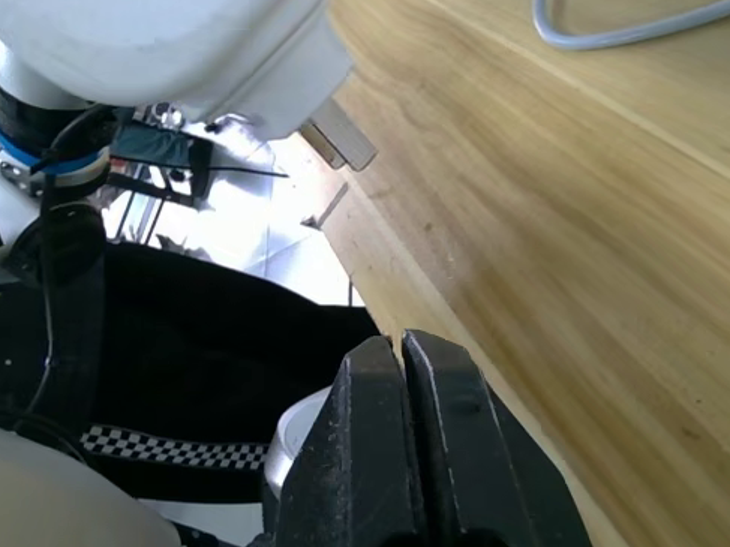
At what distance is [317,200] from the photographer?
493 mm

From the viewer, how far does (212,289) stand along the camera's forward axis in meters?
0.800

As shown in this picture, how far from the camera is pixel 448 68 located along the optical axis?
0.384 metres

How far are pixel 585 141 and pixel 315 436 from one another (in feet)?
0.824

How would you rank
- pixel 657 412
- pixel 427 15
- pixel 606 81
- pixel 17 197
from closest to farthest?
pixel 657 412 → pixel 606 81 → pixel 17 197 → pixel 427 15

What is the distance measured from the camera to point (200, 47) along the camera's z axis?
94 mm

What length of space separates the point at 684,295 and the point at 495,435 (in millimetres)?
192

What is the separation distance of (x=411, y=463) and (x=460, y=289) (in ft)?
0.858

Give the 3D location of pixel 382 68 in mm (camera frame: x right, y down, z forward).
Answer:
(14, -159, 454)

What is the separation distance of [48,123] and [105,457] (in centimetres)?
46.3

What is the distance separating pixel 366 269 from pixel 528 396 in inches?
6.69

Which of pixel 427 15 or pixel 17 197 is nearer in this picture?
pixel 17 197

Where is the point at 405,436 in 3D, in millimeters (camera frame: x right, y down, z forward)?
(5, 19, 68)

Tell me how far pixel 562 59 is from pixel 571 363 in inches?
6.36

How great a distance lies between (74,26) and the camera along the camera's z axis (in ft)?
0.300

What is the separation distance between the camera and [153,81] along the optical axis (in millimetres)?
95

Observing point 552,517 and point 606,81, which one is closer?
point 552,517

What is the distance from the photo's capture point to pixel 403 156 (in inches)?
15.82

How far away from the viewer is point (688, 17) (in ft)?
0.831

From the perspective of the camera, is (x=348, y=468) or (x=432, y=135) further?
(x=432, y=135)

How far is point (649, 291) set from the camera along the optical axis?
237mm

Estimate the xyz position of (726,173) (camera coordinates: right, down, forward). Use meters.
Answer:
(0.140, -0.039, 0.227)

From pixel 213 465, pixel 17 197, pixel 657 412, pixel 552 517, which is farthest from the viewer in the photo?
pixel 213 465
